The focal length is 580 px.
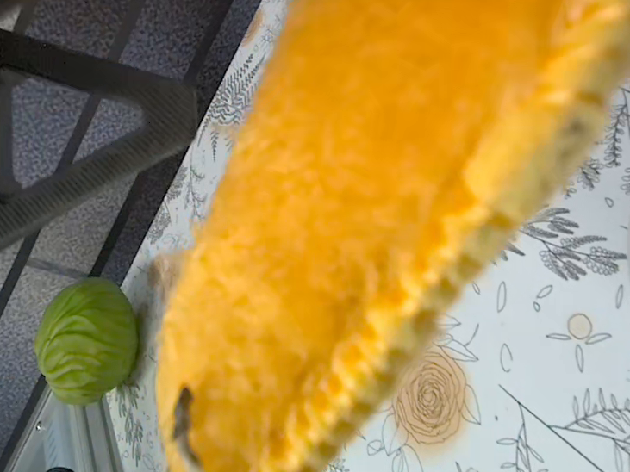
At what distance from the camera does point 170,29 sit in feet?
1.807

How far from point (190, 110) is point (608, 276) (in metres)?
0.187

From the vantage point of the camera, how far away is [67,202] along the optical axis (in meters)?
0.147

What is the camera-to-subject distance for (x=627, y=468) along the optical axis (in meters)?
0.241

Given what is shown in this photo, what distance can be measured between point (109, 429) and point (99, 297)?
4.73 inches

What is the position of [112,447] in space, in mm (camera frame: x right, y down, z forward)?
(-183, 173, 524)

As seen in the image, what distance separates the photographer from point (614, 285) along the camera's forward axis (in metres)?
0.255

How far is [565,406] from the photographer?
25.9 cm

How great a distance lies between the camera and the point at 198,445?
3.19 inches

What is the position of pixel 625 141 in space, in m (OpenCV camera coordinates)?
(0.125, -0.039, 0.263)

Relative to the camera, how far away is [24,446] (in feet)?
2.315

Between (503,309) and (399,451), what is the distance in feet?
0.268

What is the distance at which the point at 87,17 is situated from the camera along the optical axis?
50.4 centimetres

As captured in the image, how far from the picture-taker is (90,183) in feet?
0.481

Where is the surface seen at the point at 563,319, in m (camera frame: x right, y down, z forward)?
(0.097, 0.029, 0.266)
